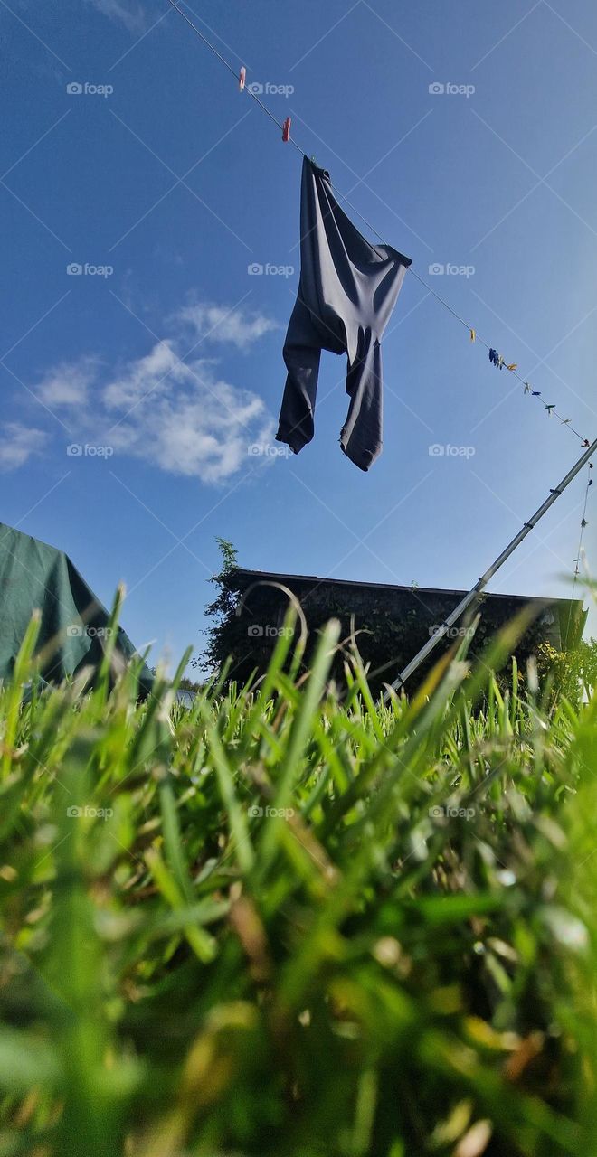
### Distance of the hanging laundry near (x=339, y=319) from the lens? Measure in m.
1.792 m.

